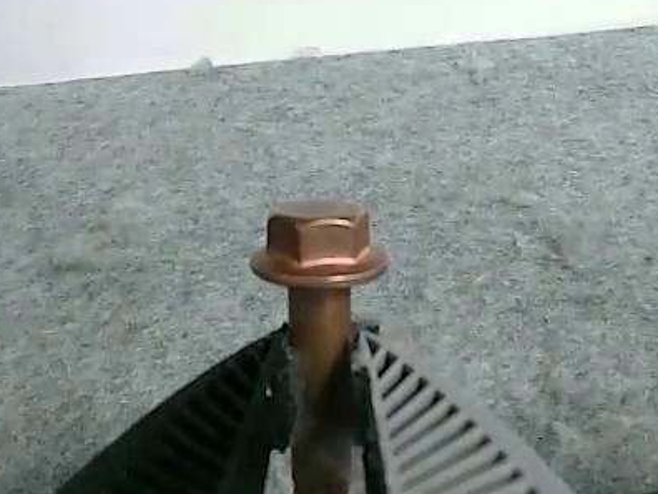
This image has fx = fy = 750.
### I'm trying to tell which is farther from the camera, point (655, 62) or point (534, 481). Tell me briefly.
Point (655, 62) lies farther out.

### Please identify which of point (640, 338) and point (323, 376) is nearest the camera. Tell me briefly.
Point (323, 376) is closer to the camera.

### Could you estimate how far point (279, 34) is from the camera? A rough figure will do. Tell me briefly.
Its depth is about 0.44m.

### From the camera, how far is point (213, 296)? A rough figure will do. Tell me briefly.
0.29m from the camera.

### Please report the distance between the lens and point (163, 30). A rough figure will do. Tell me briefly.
Around 0.43m.

